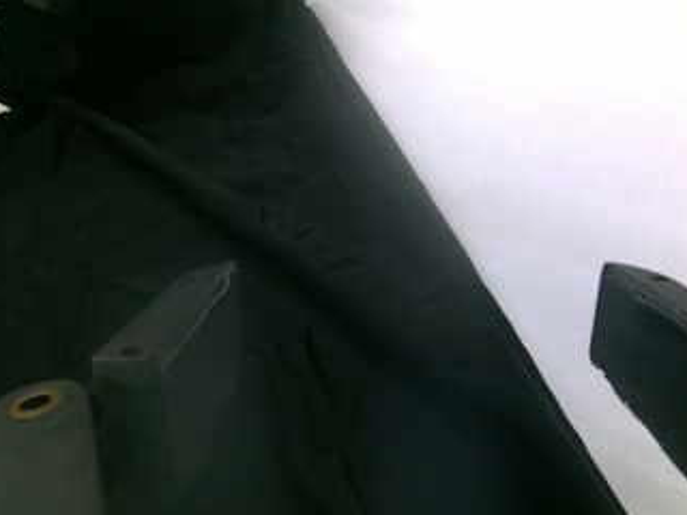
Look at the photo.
How far is the cloth near (166, 202) from me, looking through this camera, in cm? Just the number.
20.9
Would the point at (318, 303) be farther from the viewpoint than the point at (162, 320)?
yes
How far does the point at (488, 26) lie from the point of view of this shot, in cm? Just the number.
26.8
